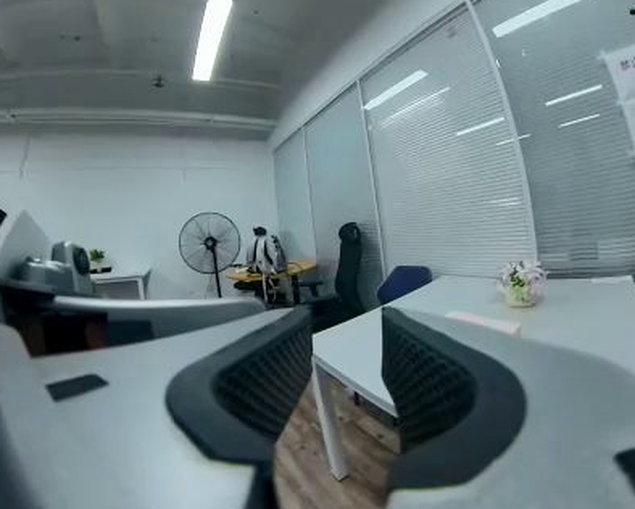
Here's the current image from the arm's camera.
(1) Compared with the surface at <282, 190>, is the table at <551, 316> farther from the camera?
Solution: Nope.
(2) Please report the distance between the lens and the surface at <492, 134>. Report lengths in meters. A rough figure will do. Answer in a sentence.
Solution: Its depth is about 0.9 meters.
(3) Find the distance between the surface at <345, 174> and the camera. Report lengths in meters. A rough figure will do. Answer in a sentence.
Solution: I'd estimate 2.1 meters.
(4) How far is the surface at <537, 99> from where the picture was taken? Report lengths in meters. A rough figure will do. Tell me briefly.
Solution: Roughly 0.7 meters from the viewpoint.
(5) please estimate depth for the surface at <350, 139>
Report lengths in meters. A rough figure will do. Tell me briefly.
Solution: Depth: 1.9 meters.
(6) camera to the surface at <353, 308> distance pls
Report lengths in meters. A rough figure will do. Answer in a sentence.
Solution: I'd say 1.9 meters.
